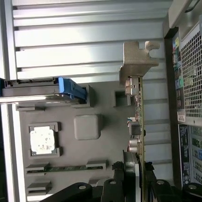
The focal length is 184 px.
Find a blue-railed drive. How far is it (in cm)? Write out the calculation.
Location: (36, 88)
Opposite edges: (31, 79), (31, 102)
Size in pixels = 102 - 79 = 23 px
Actual size ~ 2.6 cm
Distance from the camera = focal length * actual size / size in pixels = 184 * 2.6 / 23 = 20.8 cm
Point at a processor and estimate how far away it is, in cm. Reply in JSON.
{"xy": [43, 140], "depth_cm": 33.3}
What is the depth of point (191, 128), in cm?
32.8
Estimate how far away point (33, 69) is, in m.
0.356
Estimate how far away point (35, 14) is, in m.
0.353
